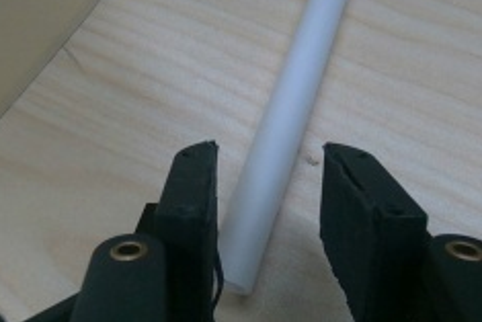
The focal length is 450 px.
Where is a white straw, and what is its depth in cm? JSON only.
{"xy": [257, 197], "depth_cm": 11.7}
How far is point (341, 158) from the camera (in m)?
0.088
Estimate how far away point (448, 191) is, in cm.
12.3
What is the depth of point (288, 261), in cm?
11.6
